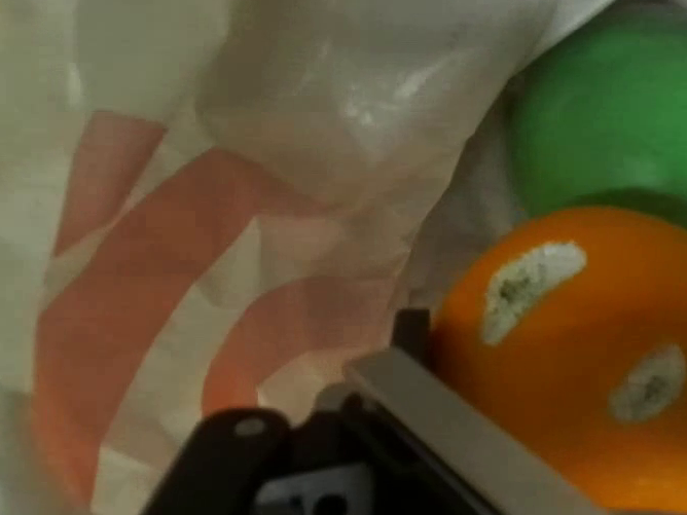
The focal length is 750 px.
[request] Based on this photo, what's the distance between point <677, 199> and the green fruit at <654, 122>?
[A] 18.8 cm
[B] 4.2 cm
[C] 8.8 cm
[D] 2.0 cm
[reply] D
[request] Based on this photo, what's the distance between the orange at <597, 355> and point <672, 376> (cm)?
[reply] 1.4 cm.
[request] Based on this photo, what's the distance between point <258, 421> and point <26, 466> (cm)?
[reply] 3.3 cm.
